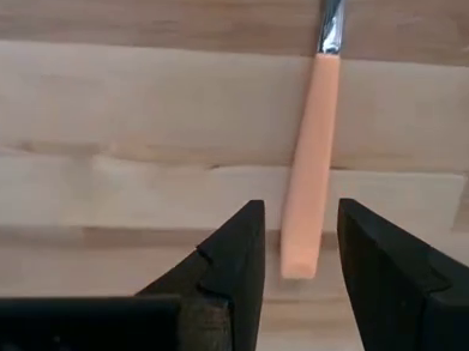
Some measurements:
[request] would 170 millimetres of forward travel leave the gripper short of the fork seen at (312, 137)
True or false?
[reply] false
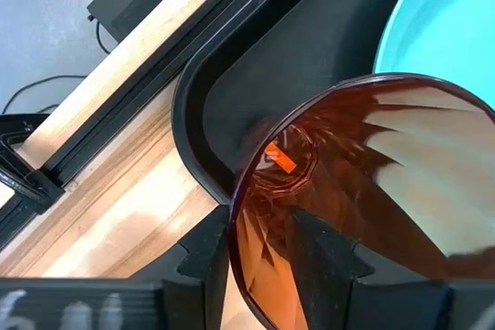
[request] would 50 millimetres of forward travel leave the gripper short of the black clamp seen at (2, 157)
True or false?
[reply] true
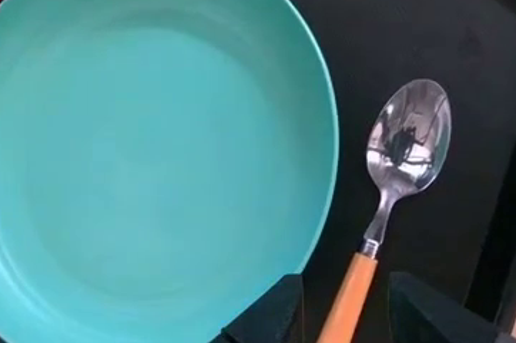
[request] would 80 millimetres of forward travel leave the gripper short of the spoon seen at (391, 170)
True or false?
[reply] true
